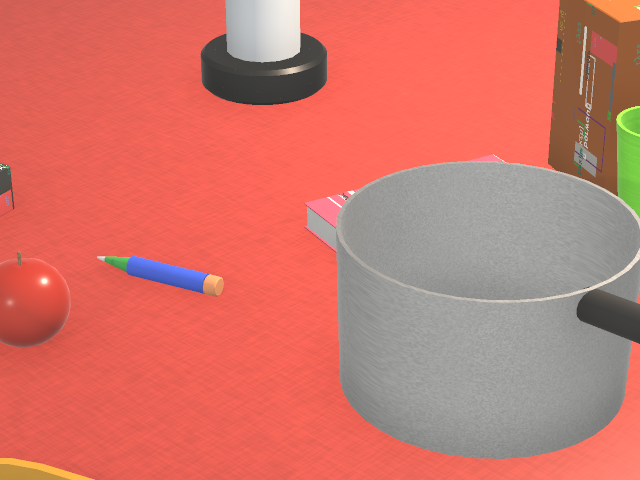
Straight-line distance, the pot at pixel (479, 347) to the marker at pixel (167, 274): 0.31 meters.
In camera coordinates, the surface at (280, 61) has a depth of 1.51 meters.
When the marker at pixel (167, 274) and the pot at pixel (479, 347) are compared by distance to the camera, the closer is the pot.
From the lens, the surface at (116, 275) is about 1.21 meters away.
The surface at (151, 271) sits 1.19 meters from the camera.
When the surface at (369, 224) and the surface at (126, 174) are compared by camera distance, the farther is the surface at (126, 174).
Measured point to point, the surface at (369, 224) and the surface at (280, 61) are 0.45 meters apart.
